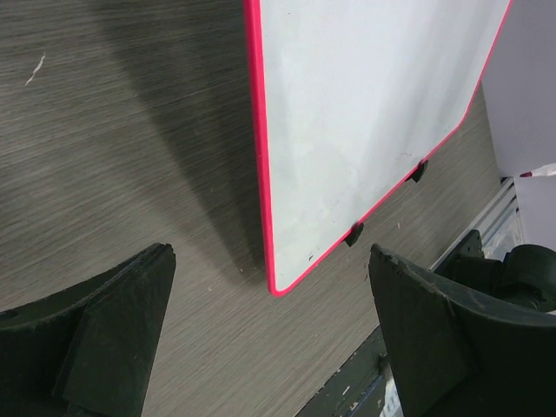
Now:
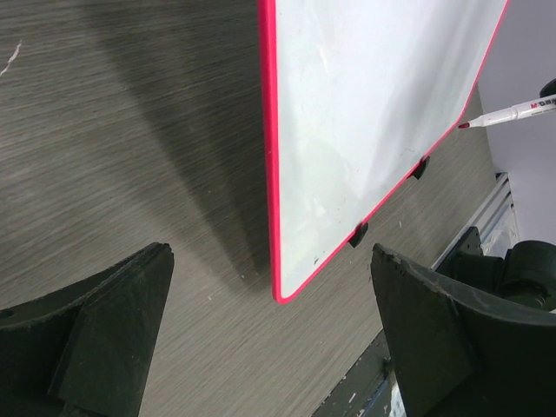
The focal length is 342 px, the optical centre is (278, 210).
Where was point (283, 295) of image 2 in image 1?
[278, 289]
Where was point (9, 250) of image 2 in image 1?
[31, 239]
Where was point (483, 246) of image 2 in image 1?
[484, 249]
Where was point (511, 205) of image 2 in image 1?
[516, 209]
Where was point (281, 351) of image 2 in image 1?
[276, 342]
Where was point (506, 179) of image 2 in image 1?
[512, 183]
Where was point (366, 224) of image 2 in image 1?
[361, 224]
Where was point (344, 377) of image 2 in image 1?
[338, 370]
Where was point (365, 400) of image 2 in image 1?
[359, 393]
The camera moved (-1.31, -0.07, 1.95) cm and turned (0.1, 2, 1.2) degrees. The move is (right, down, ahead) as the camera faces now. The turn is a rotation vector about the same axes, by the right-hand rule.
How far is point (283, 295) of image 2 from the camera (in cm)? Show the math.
In image 1: (278, 289)
Lens distortion: small
Corrected for the turn = (278, 289) rotated by (-0.1, -2, -1.2) degrees = (268, 290)
Parallax in x = 268 - 283 = -15 px
Pixels from centre = 268 - 278 = -10 px
Depth = (focal length * move right - pixels from centre * move ahead) / parallax = (342 * (-1.31) - (-10) * 1.95) / (-15) = (-448.02 - (-19.5)) / (-15) = -428.52 / (-15) = 28.6 cm
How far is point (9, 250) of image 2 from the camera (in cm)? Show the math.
In image 1: (31, 239)
Lens distortion: small
Corrected for the turn = (31, 239) rotated by (-0.1, -2, -1.2) degrees = (13, 246)
Parallax in x = 13 - 9 = 4 px, too small to triangulate
Estimated depth ≈ 19.4 cm
